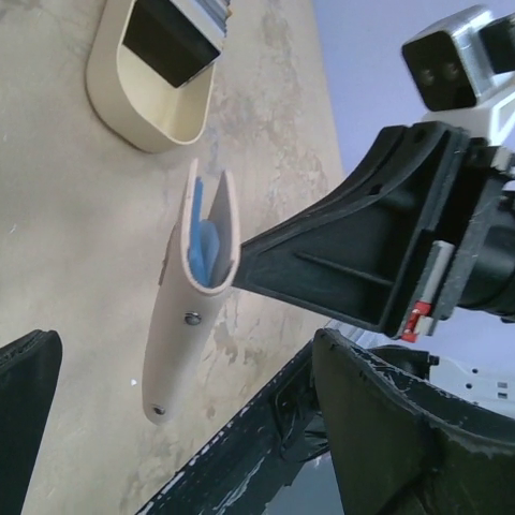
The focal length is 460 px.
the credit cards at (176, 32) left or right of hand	left
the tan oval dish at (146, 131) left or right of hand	left
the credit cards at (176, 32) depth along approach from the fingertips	30.8 centimeters
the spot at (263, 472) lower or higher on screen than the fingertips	lower
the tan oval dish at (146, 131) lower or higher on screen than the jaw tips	higher
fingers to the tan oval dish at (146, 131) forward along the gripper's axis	23.0 centimeters
